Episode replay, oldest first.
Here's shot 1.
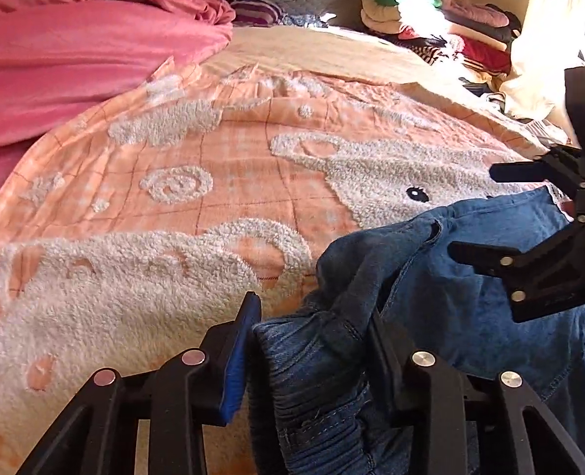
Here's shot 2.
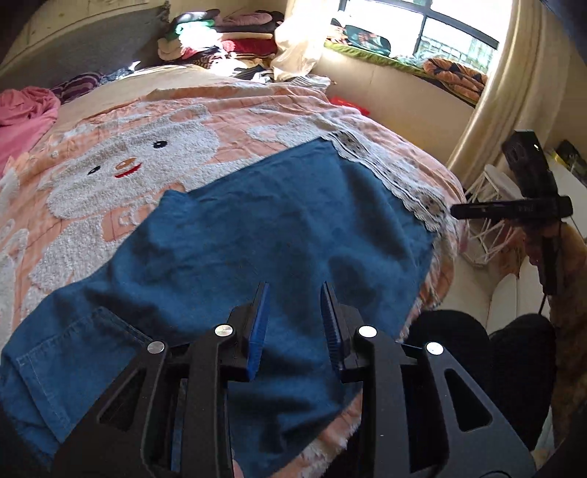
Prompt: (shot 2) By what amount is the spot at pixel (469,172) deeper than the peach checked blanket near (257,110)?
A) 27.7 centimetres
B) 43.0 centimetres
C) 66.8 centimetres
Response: C

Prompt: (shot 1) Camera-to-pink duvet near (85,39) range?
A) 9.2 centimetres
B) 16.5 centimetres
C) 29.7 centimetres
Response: C

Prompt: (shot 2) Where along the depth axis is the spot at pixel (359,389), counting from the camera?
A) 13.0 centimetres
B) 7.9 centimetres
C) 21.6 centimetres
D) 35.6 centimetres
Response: A

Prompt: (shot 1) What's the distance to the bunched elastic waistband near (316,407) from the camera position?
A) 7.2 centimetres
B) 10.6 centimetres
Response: B

